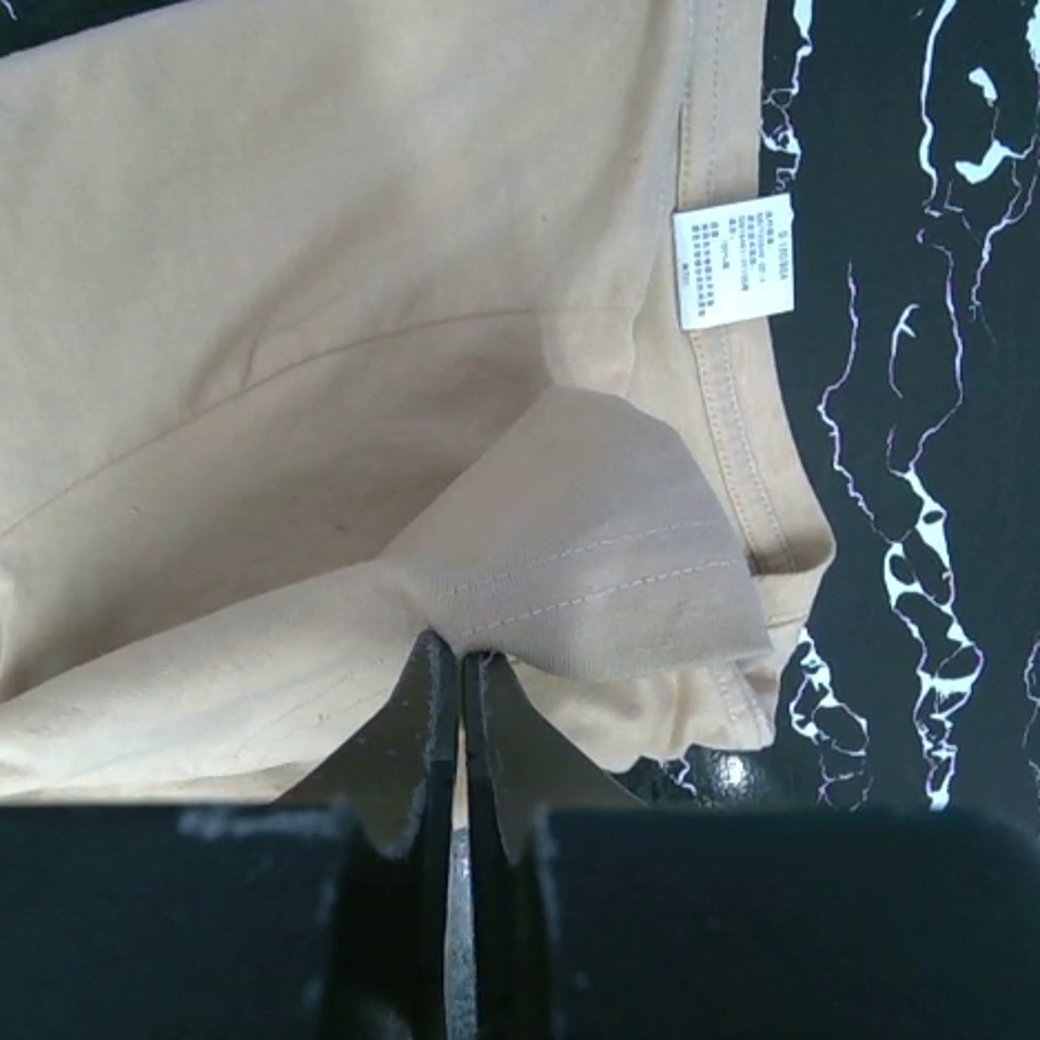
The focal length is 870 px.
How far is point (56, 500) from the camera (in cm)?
21.9
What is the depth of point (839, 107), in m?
0.231
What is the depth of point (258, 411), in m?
0.224
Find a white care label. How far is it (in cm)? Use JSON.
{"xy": [730, 249], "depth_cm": 22.9}
